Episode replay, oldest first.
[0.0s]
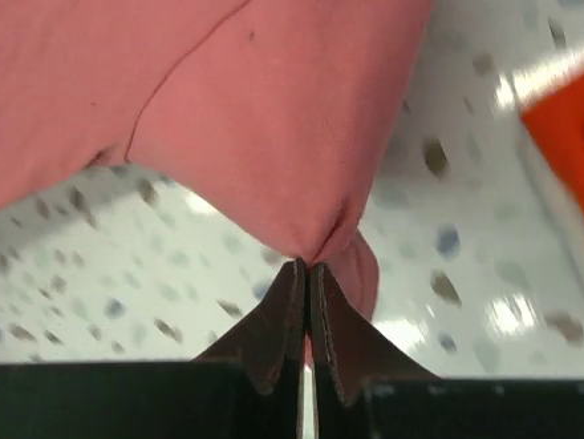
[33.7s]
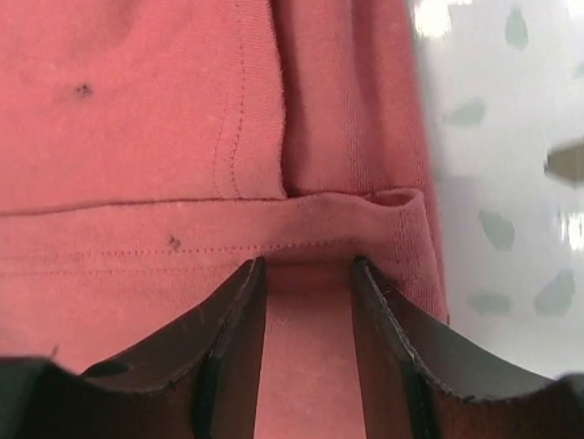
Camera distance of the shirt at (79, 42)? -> 158mm from the camera.
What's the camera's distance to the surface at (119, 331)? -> The camera is 189mm from the surface at (119, 331).
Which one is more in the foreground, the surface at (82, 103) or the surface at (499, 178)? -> Pretty sure it's the surface at (499, 178).
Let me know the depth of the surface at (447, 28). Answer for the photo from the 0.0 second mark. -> Roughly 266mm.
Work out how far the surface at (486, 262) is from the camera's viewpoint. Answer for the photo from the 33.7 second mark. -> Roughly 140mm.
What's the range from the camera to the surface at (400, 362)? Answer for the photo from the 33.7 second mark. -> Somewhere near 77mm.
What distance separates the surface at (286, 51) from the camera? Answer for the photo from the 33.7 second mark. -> The depth is 137mm.
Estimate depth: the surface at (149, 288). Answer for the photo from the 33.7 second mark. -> It's roughly 176mm from the lens.
